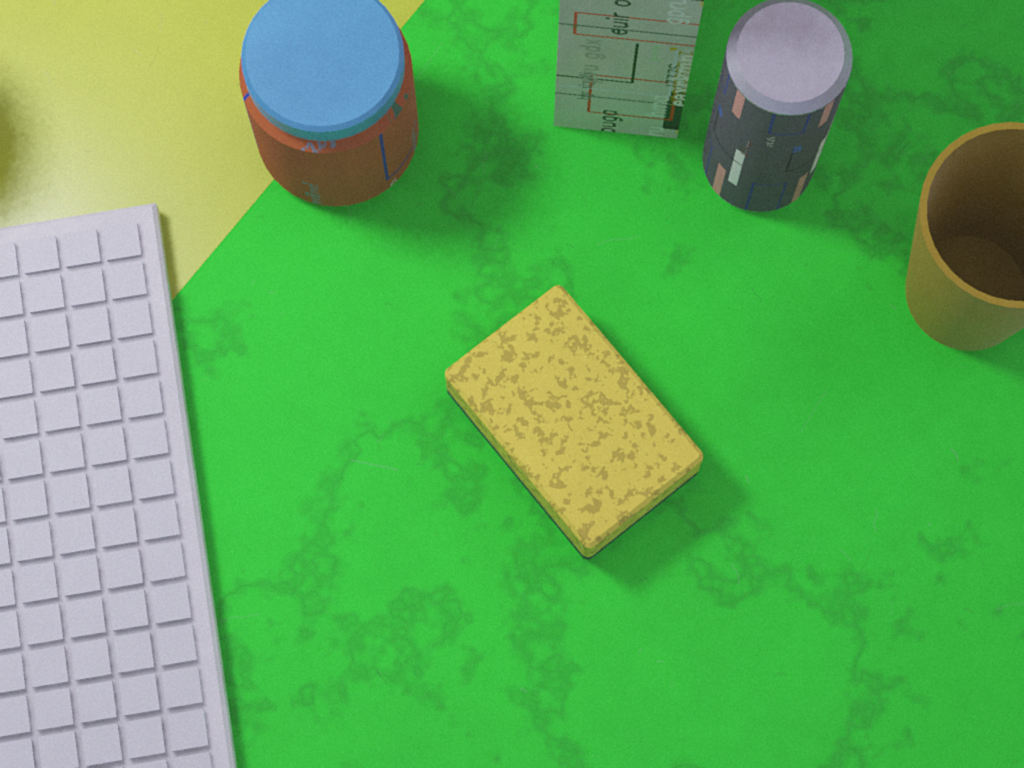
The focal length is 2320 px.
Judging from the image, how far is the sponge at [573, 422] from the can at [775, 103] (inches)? Straight line: 6.8 in.
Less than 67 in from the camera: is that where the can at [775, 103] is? Yes.
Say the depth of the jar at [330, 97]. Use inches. About 39.6 in from the camera.
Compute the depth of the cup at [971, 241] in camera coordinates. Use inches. It's about 42.8 in away.
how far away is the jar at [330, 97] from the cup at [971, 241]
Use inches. ~12.2 in
